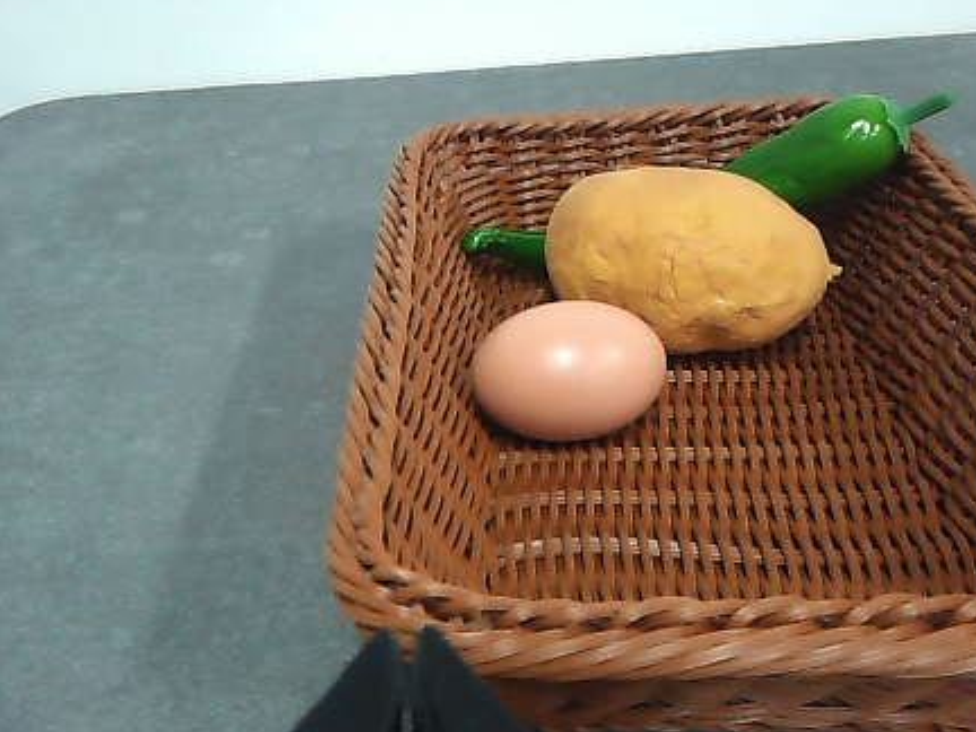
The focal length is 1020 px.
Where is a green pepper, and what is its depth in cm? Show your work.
Location: (850, 138)
Opposite edges: (822, 106), (865, 180)
Size in pixels = √((865 − 822)² + (180 − 106)²) = 86 px
Real size ≈ 3.2 cm
Distance from the camera = focal length × real size / size in pixels = 1020 × 3.2 / 86 = 38.0 cm
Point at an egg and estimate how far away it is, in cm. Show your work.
Location: (563, 371)
Opposite edges: (473, 370), (665, 370)
Size in pixels = 665 − 473 = 192 px
Real size ≈ 5.8 cm
Distance from the camera = focal length × real size / size in pixels = 1020 × 5.8 / 192 = 30.8 cm
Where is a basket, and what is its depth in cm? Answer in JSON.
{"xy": [850, 534], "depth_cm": 28.4}
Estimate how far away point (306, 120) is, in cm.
63.1
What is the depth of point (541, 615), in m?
0.195
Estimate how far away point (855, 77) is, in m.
0.622
